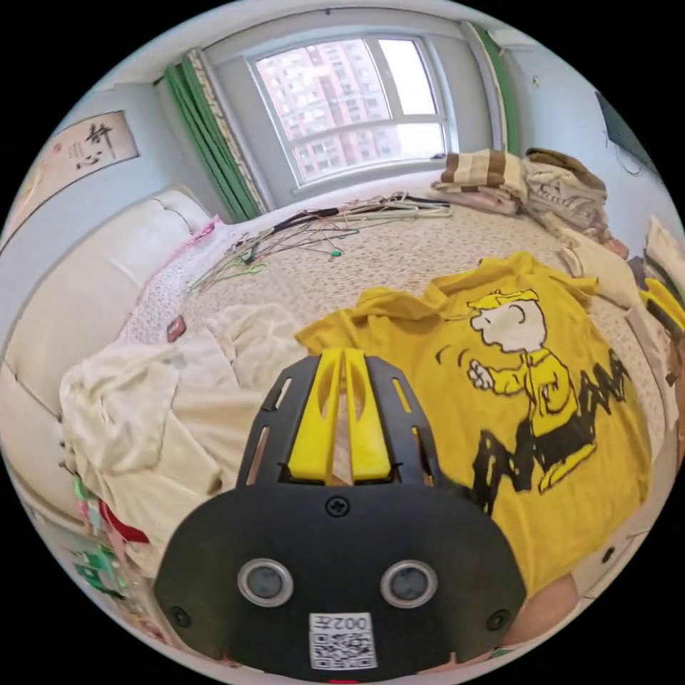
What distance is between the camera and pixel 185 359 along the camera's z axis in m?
0.30
